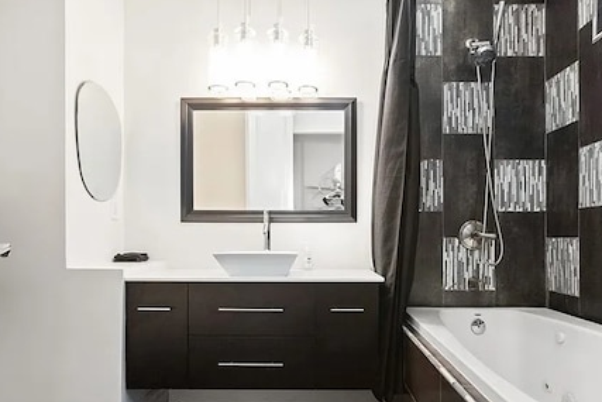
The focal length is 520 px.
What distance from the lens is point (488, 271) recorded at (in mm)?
2760

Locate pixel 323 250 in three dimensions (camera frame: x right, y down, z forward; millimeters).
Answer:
(134, 289, 3026)

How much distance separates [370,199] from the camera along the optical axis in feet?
9.91

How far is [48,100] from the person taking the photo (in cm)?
248

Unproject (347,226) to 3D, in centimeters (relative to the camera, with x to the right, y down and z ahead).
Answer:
(27, 15, 303)

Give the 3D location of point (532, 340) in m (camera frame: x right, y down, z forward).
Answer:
(1.12, 0.67, 2.44)

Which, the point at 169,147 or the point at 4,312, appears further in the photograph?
the point at 169,147

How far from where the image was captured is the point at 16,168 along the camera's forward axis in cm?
247

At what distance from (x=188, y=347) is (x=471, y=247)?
1536mm

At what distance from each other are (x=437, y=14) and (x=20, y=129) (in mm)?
2158

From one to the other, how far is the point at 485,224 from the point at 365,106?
0.96 meters

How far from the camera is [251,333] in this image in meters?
2.48

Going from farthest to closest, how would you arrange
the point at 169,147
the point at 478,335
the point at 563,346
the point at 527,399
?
the point at 169,147, the point at 478,335, the point at 563,346, the point at 527,399

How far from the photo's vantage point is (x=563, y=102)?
2.57m

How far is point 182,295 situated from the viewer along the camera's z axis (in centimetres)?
250

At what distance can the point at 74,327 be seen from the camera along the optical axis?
244 cm

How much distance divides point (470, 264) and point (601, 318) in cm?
73

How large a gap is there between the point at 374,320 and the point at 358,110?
1.24 meters

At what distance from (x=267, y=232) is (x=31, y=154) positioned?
3.95 ft

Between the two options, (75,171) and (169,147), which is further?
(169,147)

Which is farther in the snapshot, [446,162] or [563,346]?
[446,162]

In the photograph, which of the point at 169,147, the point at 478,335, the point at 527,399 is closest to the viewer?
the point at 527,399

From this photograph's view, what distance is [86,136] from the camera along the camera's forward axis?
2.67 m
